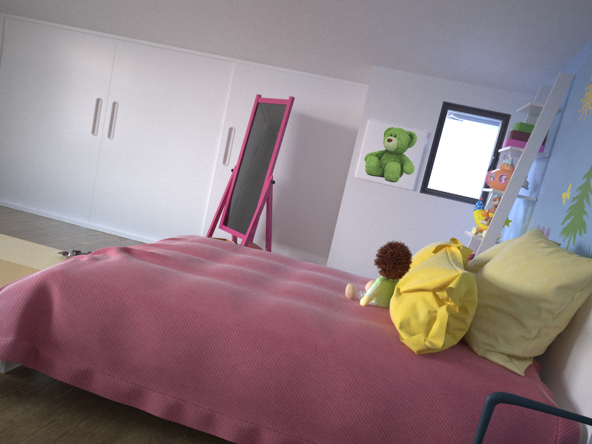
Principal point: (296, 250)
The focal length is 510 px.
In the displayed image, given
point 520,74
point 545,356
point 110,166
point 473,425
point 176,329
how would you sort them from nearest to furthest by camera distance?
point 473,425, point 176,329, point 545,356, point 520,74, point 110,166

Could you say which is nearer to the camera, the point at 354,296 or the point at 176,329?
the point at 176,329

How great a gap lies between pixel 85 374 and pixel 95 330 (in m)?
0.15

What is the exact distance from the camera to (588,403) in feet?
5.43

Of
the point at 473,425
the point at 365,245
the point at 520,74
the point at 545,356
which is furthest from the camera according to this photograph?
the point at 365,245

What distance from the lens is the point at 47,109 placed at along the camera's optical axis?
15.7 ft

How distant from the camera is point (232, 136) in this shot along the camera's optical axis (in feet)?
14.7

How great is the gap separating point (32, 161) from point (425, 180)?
364 centimetres

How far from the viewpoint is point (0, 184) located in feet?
16.3

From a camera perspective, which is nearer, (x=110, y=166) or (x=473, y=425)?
(x=473, y=425)

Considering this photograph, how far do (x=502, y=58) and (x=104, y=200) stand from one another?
3.54 metres

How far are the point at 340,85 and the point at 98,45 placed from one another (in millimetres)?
2232

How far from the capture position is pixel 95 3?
4013 mm

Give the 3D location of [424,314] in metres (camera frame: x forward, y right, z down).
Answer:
(1.90, 0.47, 0.24)

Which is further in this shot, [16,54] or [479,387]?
[16,54]

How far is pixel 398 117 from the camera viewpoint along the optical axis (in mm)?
3842

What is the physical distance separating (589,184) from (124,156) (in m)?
3.80

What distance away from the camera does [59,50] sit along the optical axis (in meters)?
4.68

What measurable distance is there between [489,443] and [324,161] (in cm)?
309

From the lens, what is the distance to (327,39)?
362 cm

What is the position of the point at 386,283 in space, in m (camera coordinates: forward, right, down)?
(2.29, 0.41, 0.15)

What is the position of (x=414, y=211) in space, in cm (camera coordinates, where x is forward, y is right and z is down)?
(391, 91, -30)

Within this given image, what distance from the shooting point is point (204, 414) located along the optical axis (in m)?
1.71
